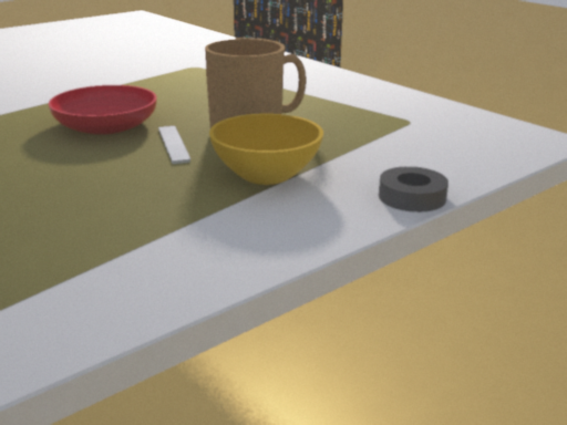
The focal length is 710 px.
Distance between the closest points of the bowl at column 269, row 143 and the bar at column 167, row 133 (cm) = 4.4
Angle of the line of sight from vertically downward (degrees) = 64
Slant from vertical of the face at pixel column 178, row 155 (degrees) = 88
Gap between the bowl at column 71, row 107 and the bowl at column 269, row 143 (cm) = 12.8
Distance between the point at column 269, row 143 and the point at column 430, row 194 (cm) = 19.3
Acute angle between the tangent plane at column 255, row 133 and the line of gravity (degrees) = 30
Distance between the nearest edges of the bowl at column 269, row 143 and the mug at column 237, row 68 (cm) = 2.9
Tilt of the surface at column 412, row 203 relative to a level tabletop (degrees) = 90
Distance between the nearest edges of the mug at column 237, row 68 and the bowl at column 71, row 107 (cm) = 6.6
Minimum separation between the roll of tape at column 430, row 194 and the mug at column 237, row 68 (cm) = 17.0
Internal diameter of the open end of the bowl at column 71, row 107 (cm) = 12.0
